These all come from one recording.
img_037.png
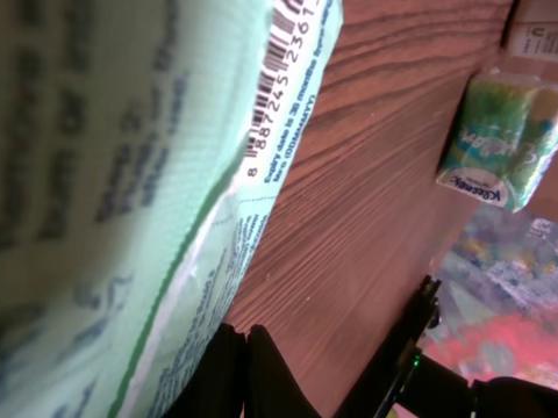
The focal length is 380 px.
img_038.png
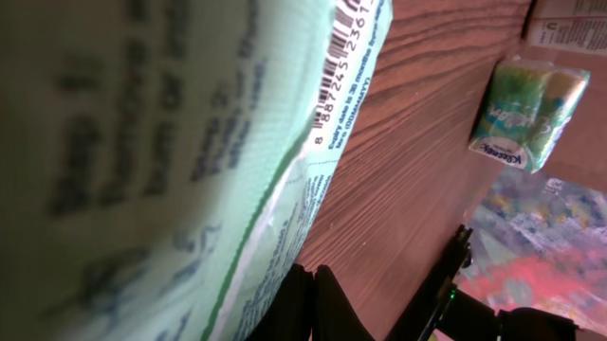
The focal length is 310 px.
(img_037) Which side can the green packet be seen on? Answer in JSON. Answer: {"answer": "right"}
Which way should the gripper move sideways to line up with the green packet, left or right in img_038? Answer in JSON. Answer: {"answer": "right"}
